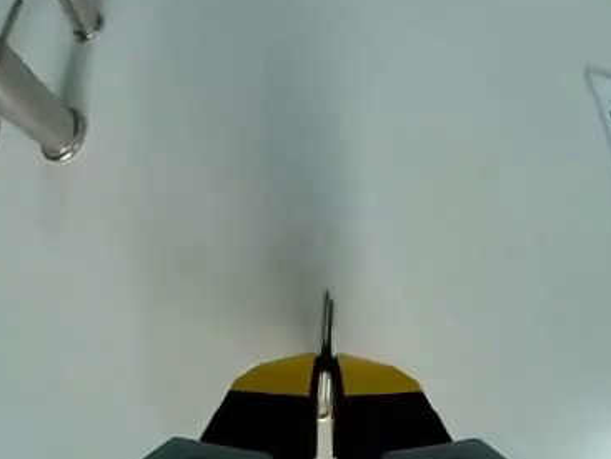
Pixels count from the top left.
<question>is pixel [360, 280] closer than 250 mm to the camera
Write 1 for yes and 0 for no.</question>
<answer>1</answer>
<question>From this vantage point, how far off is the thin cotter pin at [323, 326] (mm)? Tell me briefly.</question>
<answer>Maybe 132 mm.</answer>
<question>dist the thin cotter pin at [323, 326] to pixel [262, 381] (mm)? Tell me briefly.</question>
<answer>Best guess: 44 mm.</answer>
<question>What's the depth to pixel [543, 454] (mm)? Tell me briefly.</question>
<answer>Its depth is about 137 mm.</answer>
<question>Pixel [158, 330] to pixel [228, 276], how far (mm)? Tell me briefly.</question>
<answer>About 36 mm apart.</answer>
